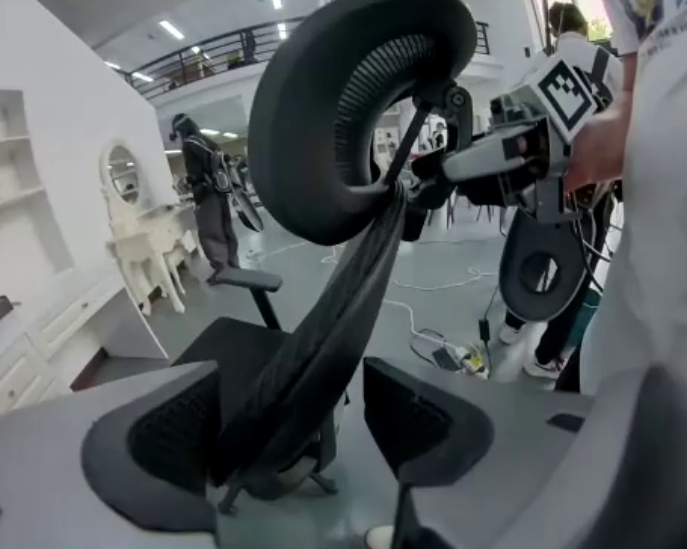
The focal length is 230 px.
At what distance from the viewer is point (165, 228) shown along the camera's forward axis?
147.8 cm

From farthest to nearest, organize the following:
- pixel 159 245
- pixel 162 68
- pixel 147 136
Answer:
pixel 162 68 > pixel 147 136 > pixel 159 245

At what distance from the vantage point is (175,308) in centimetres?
161.6

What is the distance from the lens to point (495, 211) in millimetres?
2927

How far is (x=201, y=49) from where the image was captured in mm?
2670

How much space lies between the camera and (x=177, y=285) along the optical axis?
6.110 ft

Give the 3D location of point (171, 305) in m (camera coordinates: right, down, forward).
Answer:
(-1.557, 0.326, 1.722)

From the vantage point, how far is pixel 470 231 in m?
2.539

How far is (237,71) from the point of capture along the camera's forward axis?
9.434 feet

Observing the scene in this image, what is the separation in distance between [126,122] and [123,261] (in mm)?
1452

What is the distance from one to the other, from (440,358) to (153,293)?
2.444m

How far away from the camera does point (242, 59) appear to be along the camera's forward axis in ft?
9.921

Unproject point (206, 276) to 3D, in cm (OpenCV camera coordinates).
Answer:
(-145.3, 5.0, 214.4)

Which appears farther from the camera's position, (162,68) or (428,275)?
(162,68)

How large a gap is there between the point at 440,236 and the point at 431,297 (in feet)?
3.683

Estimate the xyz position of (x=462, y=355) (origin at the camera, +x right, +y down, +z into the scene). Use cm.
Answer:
(64.7, 43.7, 117.9)

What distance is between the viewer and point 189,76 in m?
2.906

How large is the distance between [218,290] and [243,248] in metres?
0.920

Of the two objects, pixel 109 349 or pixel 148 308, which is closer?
pixel 109 349

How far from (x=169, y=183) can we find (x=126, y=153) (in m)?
0.793

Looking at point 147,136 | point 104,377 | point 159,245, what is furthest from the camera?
point 147,136

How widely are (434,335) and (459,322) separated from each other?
218 mm

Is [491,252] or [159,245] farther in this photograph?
[491,252]
